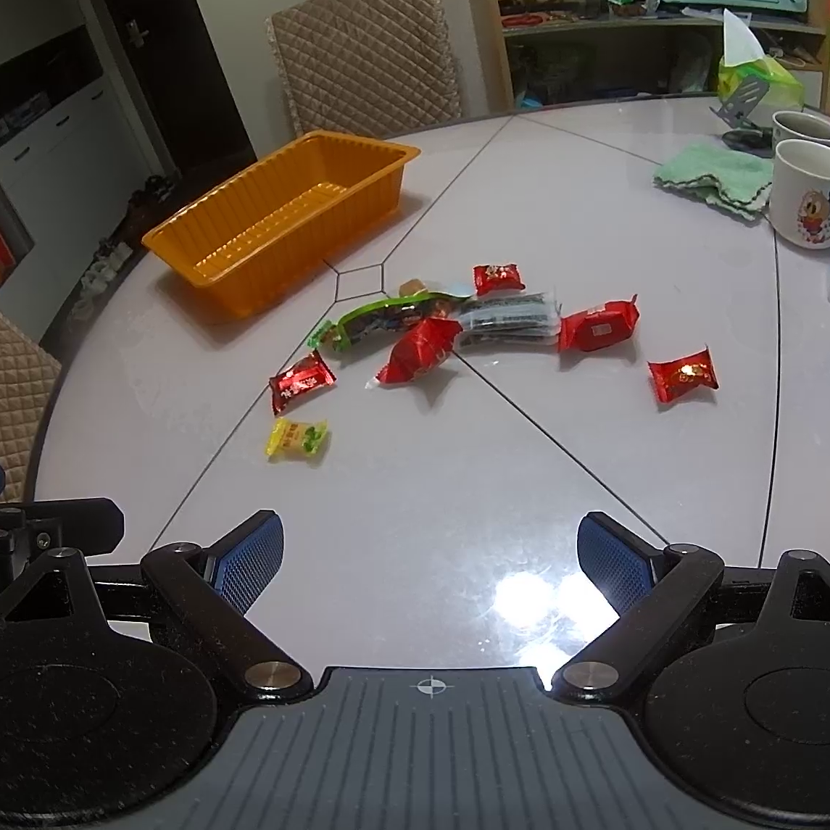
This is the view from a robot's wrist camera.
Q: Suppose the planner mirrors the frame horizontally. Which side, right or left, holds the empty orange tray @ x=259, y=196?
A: right
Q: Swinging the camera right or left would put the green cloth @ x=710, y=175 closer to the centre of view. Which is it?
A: right
